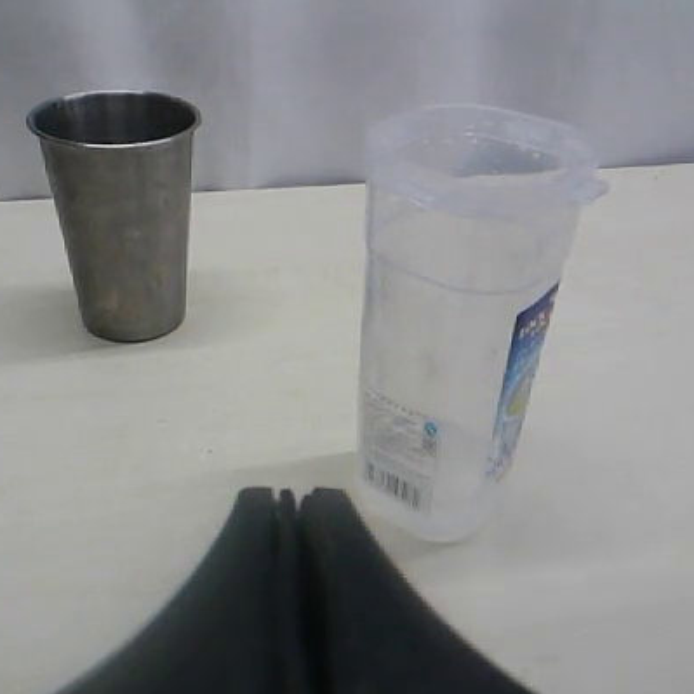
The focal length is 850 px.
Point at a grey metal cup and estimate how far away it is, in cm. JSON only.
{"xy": [119, 148], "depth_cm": 42.6}
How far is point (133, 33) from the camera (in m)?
0.607
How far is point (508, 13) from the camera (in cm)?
66.3
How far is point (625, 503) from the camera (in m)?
0.404
